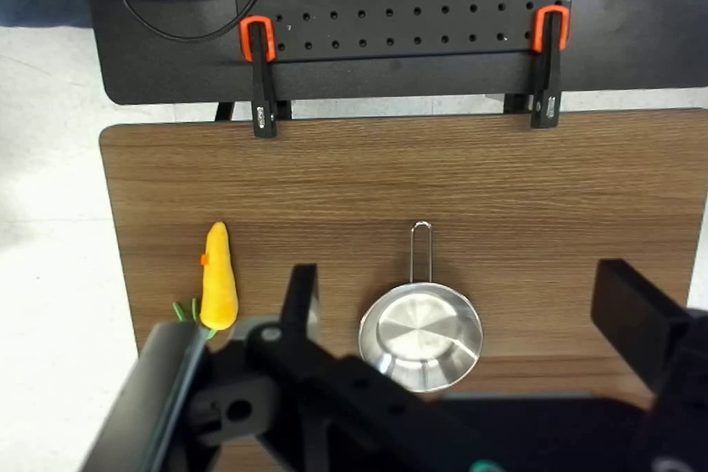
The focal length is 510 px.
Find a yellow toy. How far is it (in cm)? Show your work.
Pixel: (220, 293)
Edge pixels: (218, 222), (218, 329)
Apparent span = 329 - 222 = 107 px
True span: about 10.9 cm
Distance = focal length * true span / apparent span = 510 * 10.9 / 107 = 52.0 cm
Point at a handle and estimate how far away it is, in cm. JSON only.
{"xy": [421, 224], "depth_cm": 53.8}
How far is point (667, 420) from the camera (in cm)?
7.9
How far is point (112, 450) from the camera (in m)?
0.081
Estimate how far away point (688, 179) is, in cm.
52.0
